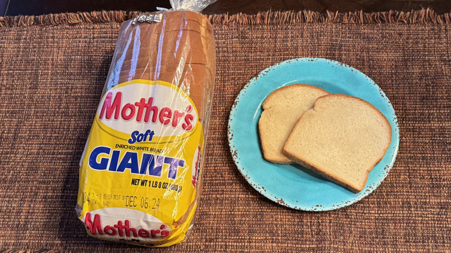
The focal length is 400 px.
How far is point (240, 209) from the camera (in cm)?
50.7
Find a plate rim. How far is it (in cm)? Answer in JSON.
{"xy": [276, 198], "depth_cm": 48.2}
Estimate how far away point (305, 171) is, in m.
0.51
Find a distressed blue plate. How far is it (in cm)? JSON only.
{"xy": [296, 175], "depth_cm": 49.9}
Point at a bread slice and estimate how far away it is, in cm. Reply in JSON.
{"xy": [340, 139], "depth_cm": 49.7}
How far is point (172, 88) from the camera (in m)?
0.44
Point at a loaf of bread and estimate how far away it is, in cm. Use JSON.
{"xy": [150, 130], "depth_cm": 42.5}
